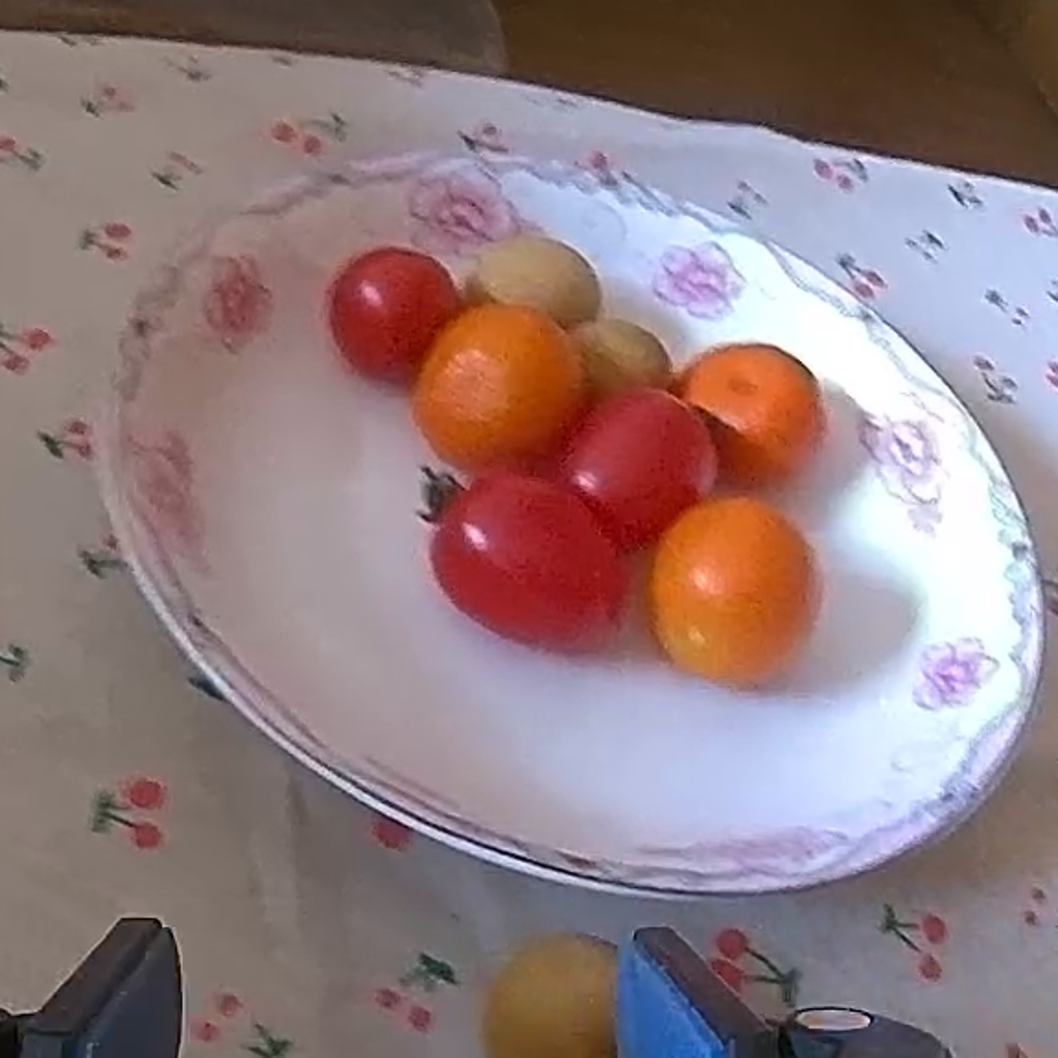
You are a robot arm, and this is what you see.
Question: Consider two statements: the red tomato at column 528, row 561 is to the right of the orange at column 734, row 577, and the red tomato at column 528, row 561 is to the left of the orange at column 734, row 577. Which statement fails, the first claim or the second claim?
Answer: the first claim

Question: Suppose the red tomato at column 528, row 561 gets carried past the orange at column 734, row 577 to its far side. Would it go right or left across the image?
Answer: right

